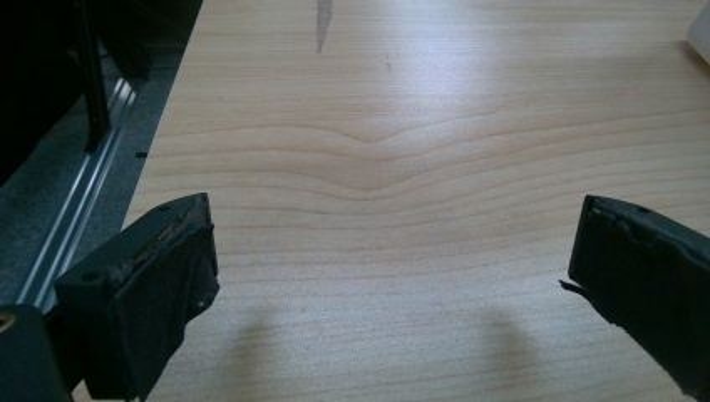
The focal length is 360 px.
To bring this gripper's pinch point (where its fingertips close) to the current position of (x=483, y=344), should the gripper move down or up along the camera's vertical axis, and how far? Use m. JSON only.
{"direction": "down", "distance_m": 0.033}

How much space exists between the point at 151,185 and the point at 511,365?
0.437ft

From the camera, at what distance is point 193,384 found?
0.313ft

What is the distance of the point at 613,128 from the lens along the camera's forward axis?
15.4 cm

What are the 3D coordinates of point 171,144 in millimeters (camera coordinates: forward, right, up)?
(146, -74, 23)

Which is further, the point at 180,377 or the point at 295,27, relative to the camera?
the point at 295,27

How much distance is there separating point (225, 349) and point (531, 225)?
10.5 cm

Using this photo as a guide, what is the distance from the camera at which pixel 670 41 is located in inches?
7.63

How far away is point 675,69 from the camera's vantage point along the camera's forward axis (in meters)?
0.18

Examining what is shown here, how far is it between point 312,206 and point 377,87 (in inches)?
2.85

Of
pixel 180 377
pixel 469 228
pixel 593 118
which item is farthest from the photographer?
pixel 593 118

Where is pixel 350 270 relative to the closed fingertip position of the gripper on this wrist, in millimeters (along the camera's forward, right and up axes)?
(1, -11, -14)

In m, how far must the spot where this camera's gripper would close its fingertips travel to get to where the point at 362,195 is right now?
0.02

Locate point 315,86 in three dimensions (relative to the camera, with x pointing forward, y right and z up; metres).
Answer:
(0.169, -0.018, 0.054)

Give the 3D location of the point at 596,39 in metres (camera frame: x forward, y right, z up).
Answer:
(0.195, 0.131, 0.088)

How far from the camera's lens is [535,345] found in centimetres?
10.1

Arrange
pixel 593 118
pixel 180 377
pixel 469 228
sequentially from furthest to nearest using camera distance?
1. pixel 593 118
2. pixel 469 228
3. pixel 180 377

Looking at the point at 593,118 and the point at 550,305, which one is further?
the point at 593,118

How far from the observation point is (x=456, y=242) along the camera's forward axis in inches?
4.76

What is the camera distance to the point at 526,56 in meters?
0.18

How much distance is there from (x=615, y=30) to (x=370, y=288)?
204 mm

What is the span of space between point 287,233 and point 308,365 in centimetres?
4.3

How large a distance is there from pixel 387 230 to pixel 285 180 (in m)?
0.04

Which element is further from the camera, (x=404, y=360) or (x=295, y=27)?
(x=295, y=27)

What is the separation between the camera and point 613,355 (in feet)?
0.33

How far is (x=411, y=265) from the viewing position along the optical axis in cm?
11.6

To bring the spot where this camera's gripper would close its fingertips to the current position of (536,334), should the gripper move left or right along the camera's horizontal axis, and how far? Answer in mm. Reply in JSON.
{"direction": "right", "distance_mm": 42}
